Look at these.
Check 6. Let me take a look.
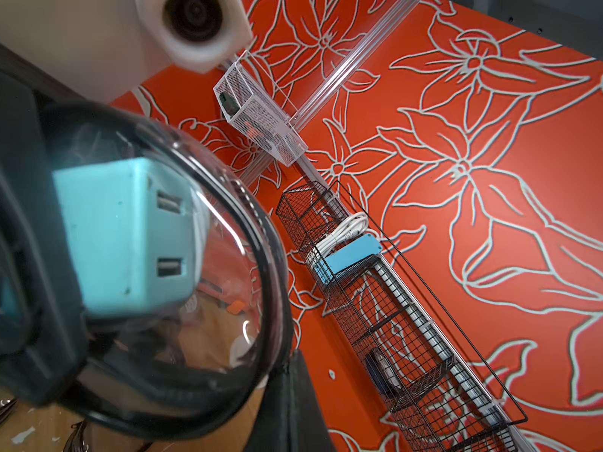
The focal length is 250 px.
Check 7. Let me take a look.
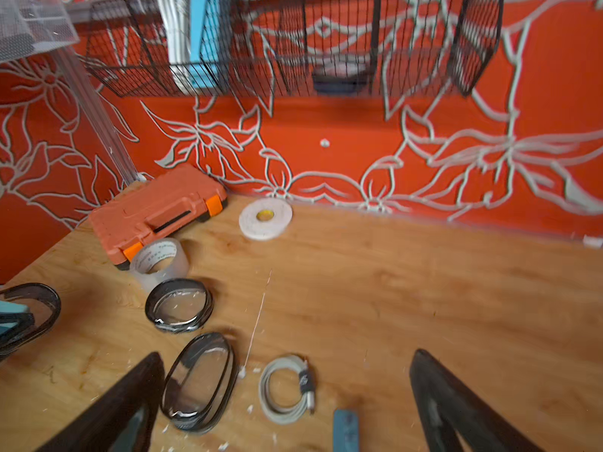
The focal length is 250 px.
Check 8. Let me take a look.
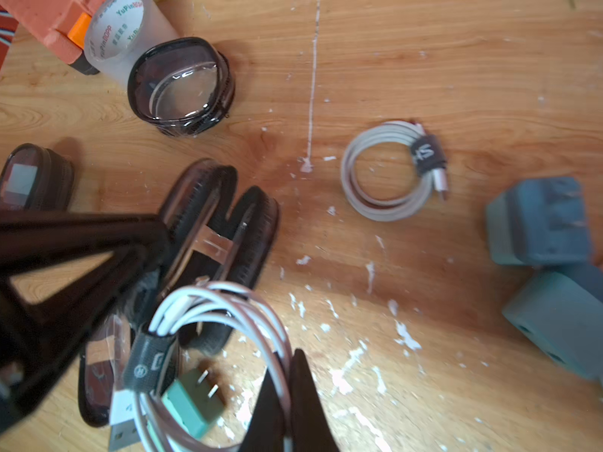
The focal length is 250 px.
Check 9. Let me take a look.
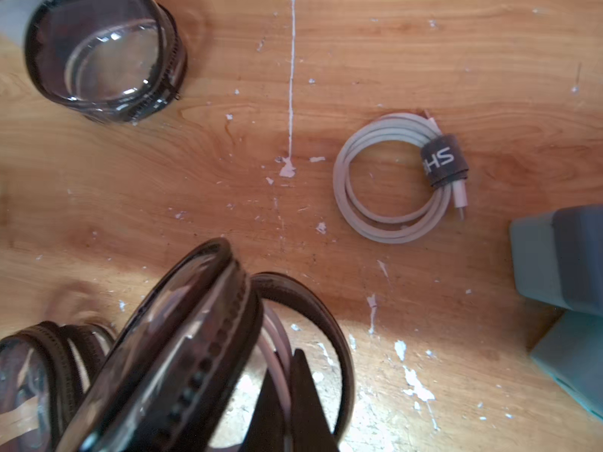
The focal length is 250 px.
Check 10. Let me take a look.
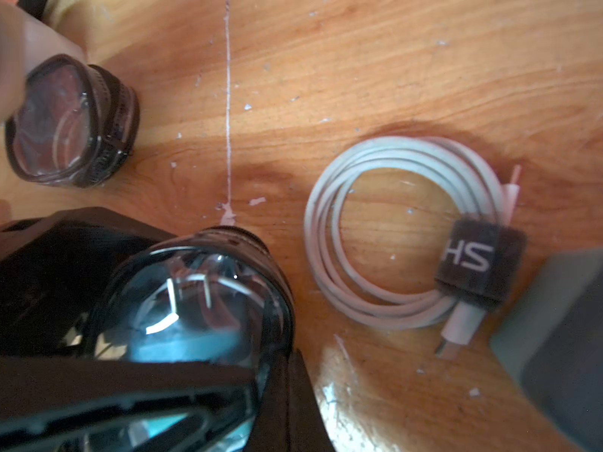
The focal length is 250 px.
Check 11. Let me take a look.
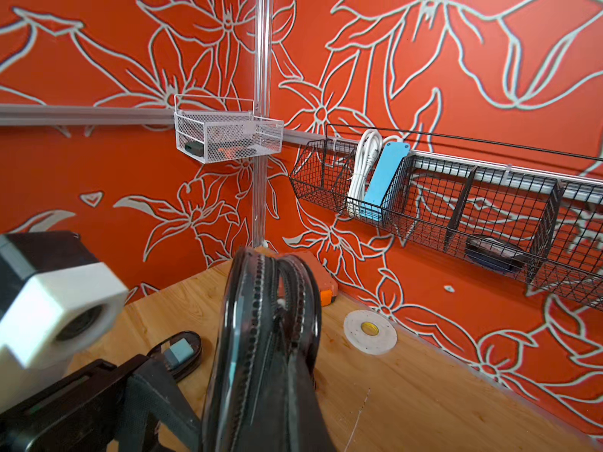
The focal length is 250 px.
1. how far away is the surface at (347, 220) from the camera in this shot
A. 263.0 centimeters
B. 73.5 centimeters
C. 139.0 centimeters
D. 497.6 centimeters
B
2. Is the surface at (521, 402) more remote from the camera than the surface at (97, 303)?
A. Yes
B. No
A
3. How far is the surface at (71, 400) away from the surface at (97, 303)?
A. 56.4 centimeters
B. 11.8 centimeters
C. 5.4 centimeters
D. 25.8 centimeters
C
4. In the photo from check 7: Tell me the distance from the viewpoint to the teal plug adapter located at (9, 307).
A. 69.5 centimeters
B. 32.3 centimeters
B
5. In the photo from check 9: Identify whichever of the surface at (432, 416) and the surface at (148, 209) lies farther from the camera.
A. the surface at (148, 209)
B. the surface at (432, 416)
A
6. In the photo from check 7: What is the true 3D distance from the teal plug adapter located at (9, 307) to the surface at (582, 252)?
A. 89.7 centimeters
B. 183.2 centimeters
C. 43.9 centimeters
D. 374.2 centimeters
A
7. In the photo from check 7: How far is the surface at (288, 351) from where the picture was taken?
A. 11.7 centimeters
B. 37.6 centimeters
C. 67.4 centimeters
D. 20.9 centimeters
B
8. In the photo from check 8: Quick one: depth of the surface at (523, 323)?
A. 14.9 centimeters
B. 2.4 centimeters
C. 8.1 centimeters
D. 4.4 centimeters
A
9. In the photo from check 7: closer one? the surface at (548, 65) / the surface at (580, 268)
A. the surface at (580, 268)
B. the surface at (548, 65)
B
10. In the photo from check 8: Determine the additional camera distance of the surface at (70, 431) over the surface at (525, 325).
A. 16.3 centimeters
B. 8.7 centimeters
B
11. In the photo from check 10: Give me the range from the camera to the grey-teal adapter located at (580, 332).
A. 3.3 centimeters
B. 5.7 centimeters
B
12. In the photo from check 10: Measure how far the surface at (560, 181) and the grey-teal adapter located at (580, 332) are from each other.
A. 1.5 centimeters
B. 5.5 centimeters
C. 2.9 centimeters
B
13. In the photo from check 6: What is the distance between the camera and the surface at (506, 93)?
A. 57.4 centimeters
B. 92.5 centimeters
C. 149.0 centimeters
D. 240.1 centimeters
A
